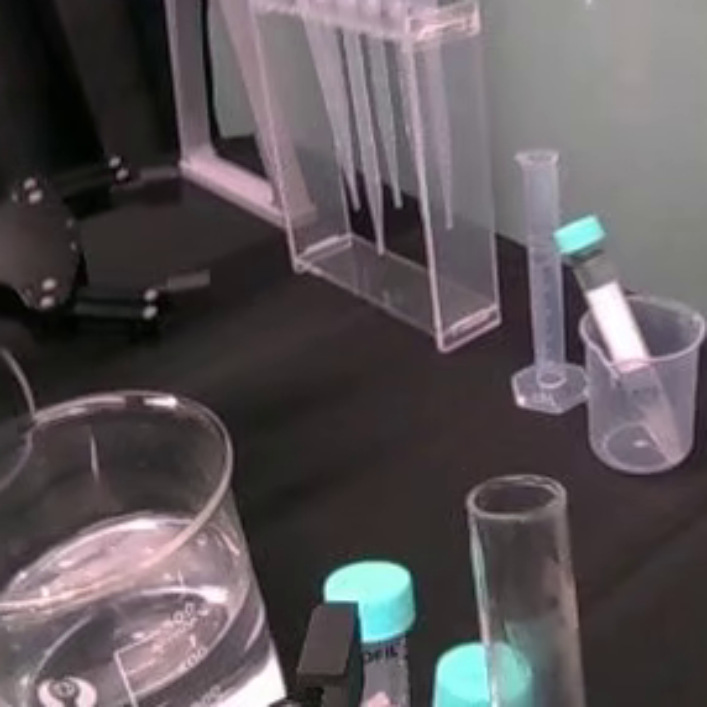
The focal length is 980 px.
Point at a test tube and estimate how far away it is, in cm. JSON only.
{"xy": [517, 512], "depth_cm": 16.9}
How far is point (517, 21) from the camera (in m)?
1.002
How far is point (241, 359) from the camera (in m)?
0.572
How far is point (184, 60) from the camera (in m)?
0.761
